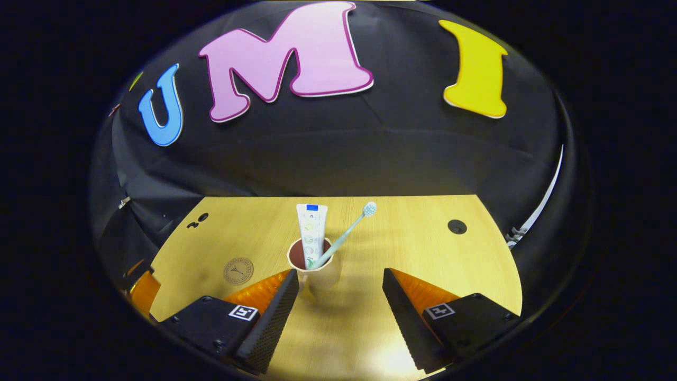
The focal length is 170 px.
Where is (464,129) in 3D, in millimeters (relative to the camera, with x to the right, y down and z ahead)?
(281, -166, 277)

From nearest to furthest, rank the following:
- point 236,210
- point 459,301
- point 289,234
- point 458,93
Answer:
point 459,301
point 458,93
point 289,234
point 236,210

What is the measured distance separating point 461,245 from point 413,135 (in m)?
0.31

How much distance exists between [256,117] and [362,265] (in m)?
0.42

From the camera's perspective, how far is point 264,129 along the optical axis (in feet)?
1.07

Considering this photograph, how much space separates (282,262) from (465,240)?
443mm

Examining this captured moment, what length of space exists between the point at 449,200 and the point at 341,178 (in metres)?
0.34

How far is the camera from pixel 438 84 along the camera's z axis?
0.21m

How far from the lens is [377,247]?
0.35m

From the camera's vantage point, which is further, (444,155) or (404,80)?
(444,155)

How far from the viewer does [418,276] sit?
0.895 feet

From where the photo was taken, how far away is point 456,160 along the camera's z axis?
0.35m

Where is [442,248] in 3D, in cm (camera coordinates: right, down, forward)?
(23.5, 13.9, 31.6)

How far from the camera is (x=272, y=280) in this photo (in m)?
0.11

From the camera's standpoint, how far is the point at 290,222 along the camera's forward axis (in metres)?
0.46

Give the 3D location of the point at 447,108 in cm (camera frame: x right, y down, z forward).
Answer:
(22.0, -20.0, 25.1)

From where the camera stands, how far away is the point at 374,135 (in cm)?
33.2

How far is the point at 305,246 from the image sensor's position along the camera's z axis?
26.2 centimetres

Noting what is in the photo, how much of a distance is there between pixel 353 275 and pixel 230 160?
0.47m

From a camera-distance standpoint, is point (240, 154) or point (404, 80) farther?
point (240, 154)

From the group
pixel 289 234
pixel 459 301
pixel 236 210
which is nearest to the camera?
pixel 459 301

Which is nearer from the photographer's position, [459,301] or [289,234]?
[459,301]

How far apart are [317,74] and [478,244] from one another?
1.784ft
